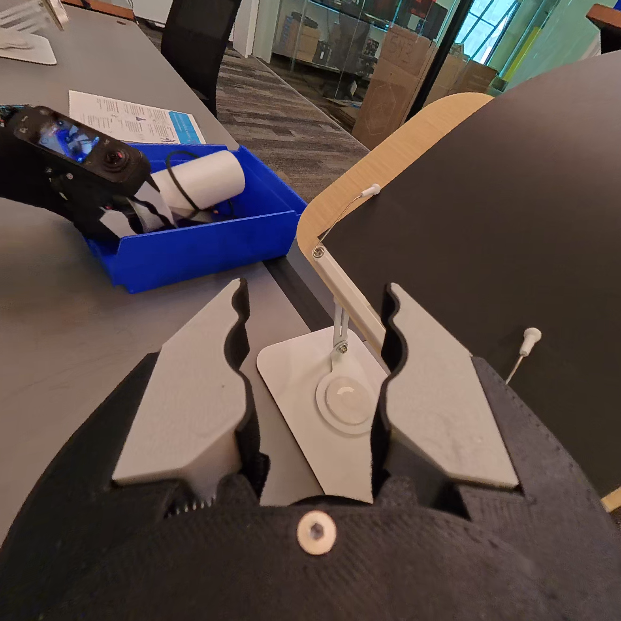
(1) Give me the range from the camera to point <64, 102>.
Solution: About 0.743 m.
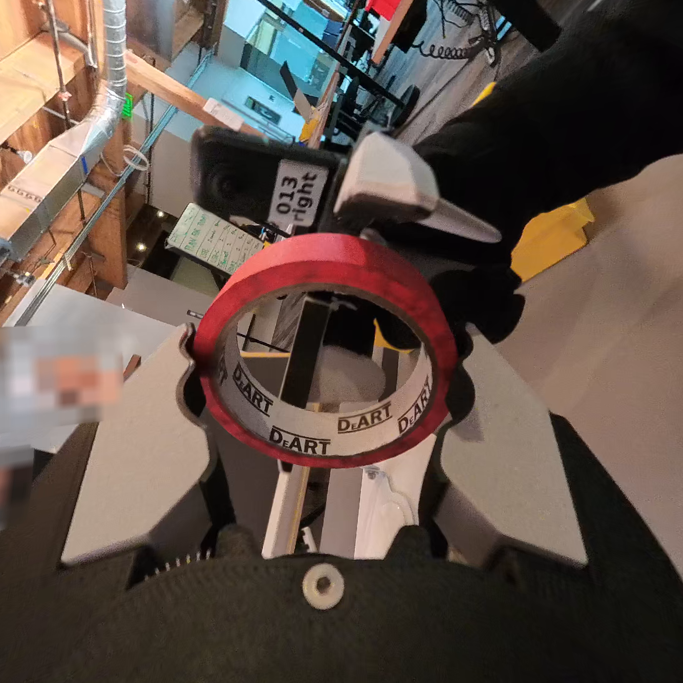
(2) Give me the range from the camera to point <503, 44>.
Solution: About 2.151 m.
